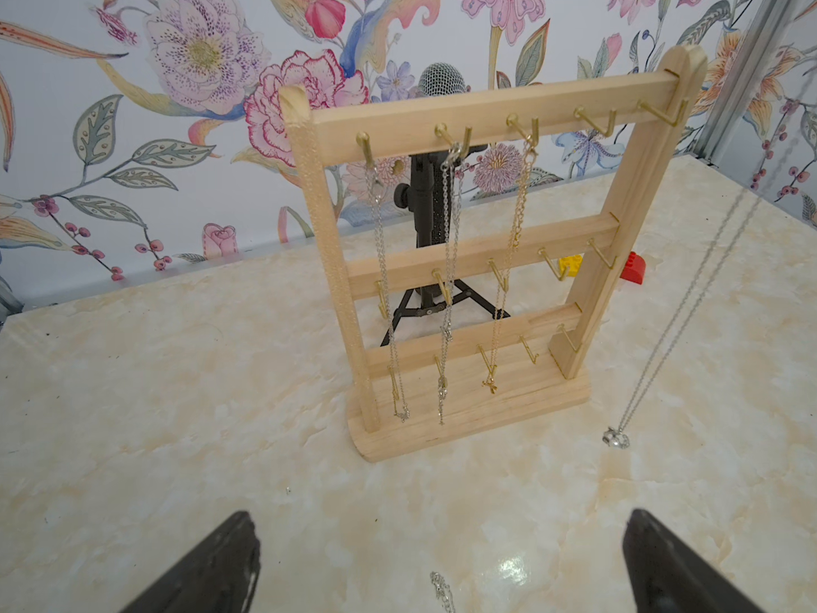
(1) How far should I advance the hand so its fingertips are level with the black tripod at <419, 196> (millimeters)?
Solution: That'd be 293mm.
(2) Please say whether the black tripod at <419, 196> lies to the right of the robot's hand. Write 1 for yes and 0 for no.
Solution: 0
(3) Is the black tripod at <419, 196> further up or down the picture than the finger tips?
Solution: The black tripod at <419, 196> is further up in the picture.
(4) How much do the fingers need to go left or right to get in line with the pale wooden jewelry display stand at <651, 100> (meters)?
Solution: I'd say 0.118m right.
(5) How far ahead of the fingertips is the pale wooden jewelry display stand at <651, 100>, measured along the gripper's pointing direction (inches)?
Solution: 7.1in ahead.
